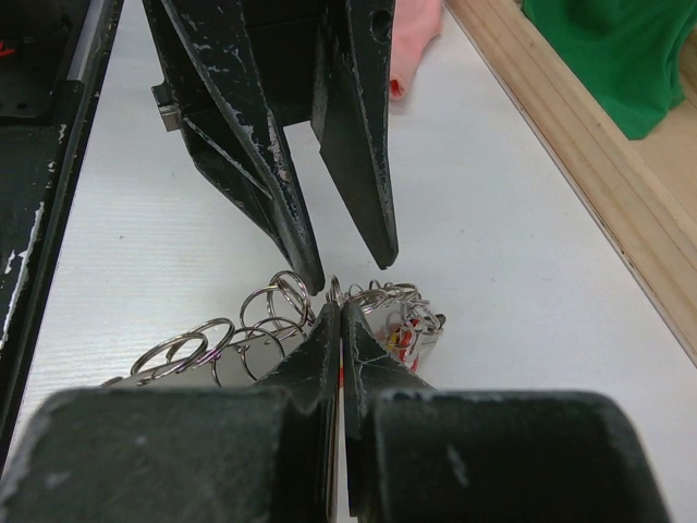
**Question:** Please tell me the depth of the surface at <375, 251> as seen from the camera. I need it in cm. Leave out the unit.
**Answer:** 15.9

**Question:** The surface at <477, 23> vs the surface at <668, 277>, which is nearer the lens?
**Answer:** surface at <668, 277>

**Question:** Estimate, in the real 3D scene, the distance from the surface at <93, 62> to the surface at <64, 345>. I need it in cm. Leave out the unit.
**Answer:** 23.6

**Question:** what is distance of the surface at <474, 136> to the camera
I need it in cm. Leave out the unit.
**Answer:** 37.2

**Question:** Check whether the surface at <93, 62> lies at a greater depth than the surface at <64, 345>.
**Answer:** yes

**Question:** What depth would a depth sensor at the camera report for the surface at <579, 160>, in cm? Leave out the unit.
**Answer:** 35.0

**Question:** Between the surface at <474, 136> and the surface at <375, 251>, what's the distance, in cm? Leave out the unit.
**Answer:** 25.8

